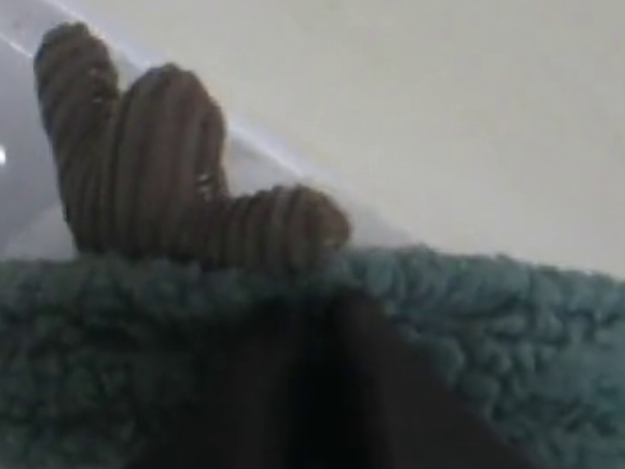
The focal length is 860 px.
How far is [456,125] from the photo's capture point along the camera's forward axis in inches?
11.59

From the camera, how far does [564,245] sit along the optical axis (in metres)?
0.32

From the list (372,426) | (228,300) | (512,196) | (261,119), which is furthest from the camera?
(512,196)

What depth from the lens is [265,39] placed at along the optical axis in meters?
0.26

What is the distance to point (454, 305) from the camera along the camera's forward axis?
0.389 feet

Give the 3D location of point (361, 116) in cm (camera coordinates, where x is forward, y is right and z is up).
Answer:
(28.0, 1.6, 3.9)

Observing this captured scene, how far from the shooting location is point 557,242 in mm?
317

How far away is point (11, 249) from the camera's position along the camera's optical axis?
0.795 ft

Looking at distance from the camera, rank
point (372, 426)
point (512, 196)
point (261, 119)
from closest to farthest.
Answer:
point (372, 426) → point (261, 119) → point (512, 196)

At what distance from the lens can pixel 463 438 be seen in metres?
0.08

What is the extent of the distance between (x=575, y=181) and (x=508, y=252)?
0.04m

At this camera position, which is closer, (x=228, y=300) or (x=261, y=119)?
(x=228, y=300)

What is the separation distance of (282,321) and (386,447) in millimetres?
32

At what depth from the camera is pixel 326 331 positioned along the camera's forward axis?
0.11 metres

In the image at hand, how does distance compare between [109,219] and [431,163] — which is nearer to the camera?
[109,219]

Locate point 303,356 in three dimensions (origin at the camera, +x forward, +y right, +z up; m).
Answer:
(0.107, -0.001, -0.015)

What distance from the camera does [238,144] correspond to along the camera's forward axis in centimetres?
26.4

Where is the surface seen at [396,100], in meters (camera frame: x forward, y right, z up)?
(0.284, 0.028, 0.044)

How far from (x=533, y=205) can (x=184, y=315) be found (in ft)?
0.70

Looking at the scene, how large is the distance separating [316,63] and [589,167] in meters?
0.11

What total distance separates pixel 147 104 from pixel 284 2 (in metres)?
0.15

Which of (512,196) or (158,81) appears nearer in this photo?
(158,81)
